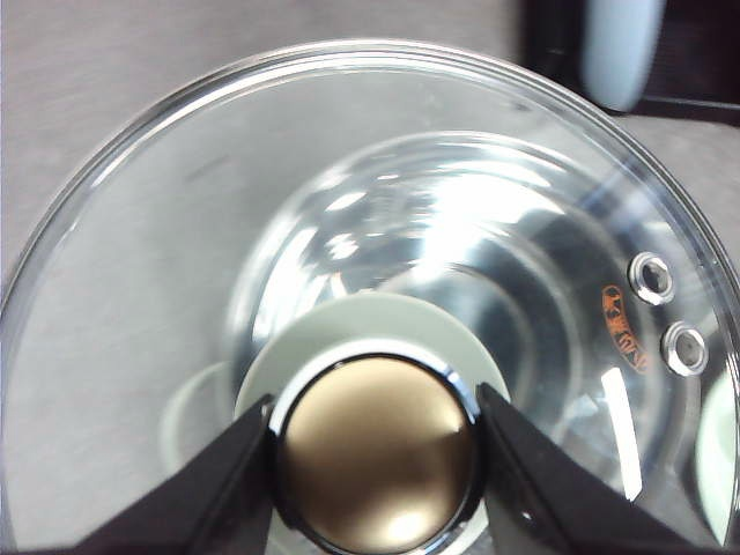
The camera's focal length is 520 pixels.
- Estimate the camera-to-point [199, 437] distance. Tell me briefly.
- Somewhere near 15.0 in.
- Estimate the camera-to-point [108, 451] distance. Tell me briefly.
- Somewhere near 14.7 in.
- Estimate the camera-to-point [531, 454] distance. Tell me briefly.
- Somewhere near 3.3 in.
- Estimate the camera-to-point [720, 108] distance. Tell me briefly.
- Somewhere near 17.0 in.
